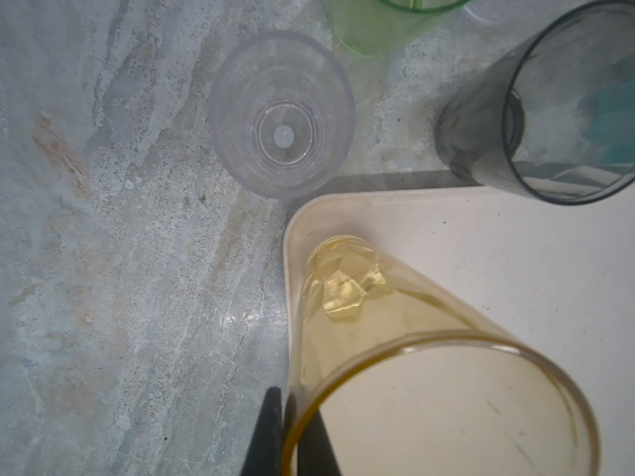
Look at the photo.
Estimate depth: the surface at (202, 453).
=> about 242 mm
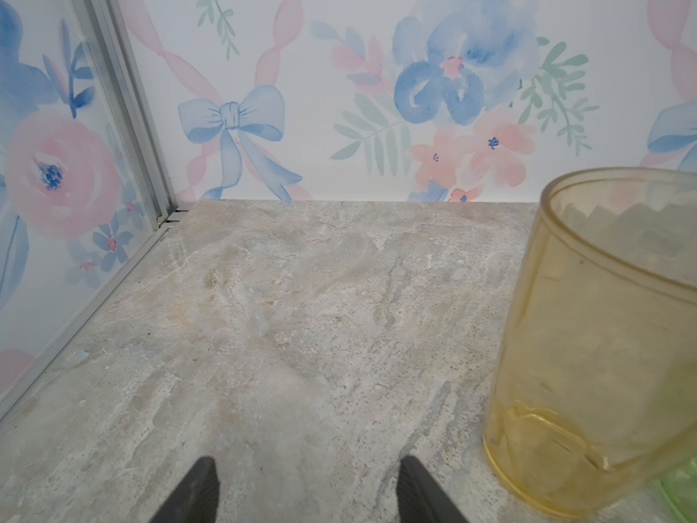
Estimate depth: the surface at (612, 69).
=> about 404 mm
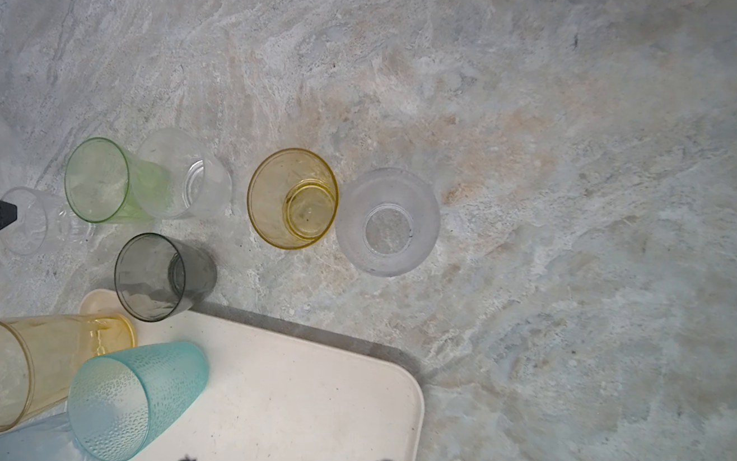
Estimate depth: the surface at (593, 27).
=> about 371 mm
